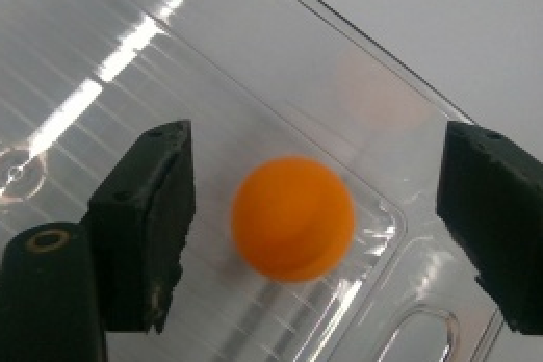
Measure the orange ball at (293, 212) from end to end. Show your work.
Real size ≈ 4.4 cm
Edges: (293, 157), (293, 279)
Apparent size = 279 - 157 = 122 px
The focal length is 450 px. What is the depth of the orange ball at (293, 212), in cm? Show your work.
Depth = focal length · real size / apparent size = 450 · 4.4 / 122 = 16.2 cm
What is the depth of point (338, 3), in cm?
20.4
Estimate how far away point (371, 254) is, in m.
0.182
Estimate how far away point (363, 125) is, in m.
0.193
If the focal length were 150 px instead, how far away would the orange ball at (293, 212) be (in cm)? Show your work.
Depth = focal length · real size / apparent size = 150 · 4.4 / 122 = 5.4 cm
